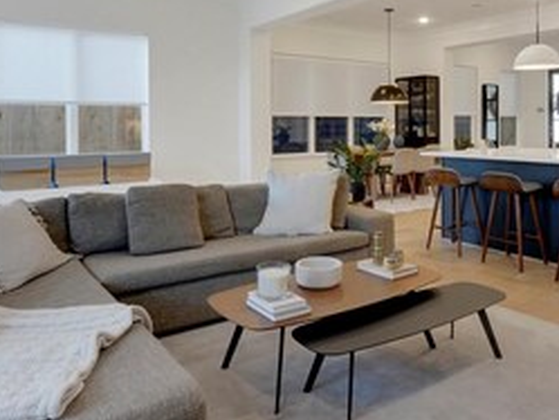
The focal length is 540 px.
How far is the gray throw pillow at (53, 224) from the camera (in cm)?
339.6
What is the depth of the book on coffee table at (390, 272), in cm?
282.5
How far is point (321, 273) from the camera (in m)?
2.63
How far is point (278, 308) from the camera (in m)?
2.31
